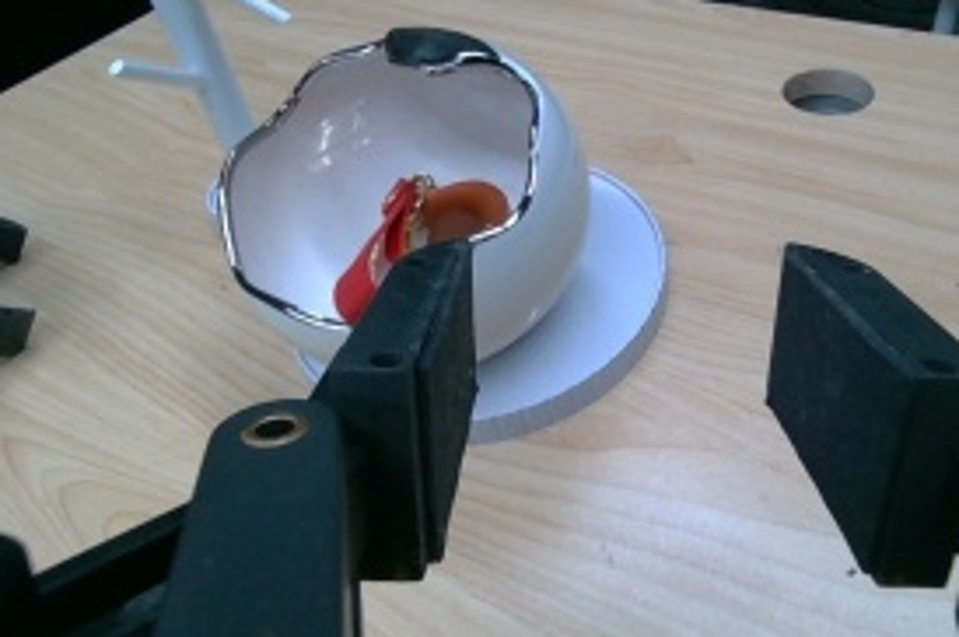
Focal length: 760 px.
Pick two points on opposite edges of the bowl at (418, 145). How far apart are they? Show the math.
Physical size: about 12.0 cm
Opposite edges: (285, 333), (538, 81)
Size in pixels = sqrt((538 - 285)^2 + (333 - 81)^2) = 357 px
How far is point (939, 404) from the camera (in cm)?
7.2
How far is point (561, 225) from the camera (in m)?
0.258
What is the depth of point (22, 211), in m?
0.443
